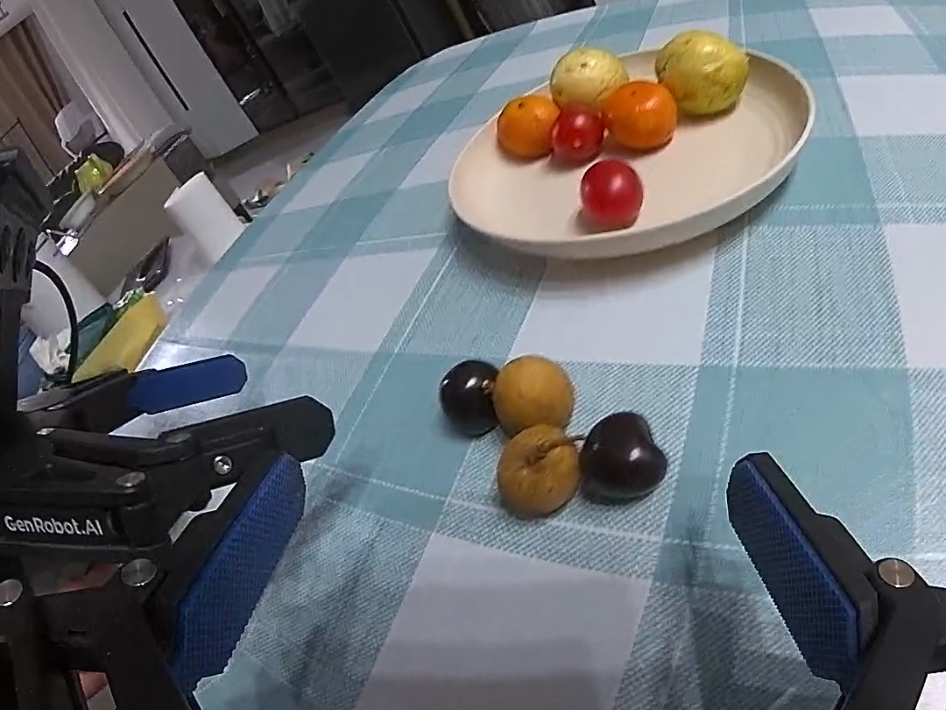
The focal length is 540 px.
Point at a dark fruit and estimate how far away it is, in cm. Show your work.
Pixel: (623, 464)
Edges: (580, 461), (663, 452)
Span in the image = sqrt((663 - 580)^2 + (461 - 452)^2) = 83 px
Physical span ≈ 2.4 cm
Depth = focal length * physical span / span in the image = 540 * 2.4 / 83 = 15.6 cm
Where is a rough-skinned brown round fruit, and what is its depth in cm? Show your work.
Pixel: (540, 472)
Edges: (531, 426), (543, 515)
Span in the image = sqrt((543 - 531)^2 + (515 - 426)^2) = 90 px
Physical span ≈ 2.7 cm
Depth = focal length * physical span / span in the image = 540 * 2.7 / 90 = 16.2 cm
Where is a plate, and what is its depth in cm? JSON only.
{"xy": [725, 163], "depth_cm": 24.1}
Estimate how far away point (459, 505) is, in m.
0.176
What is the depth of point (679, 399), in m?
0.171
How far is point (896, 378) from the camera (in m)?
0.139
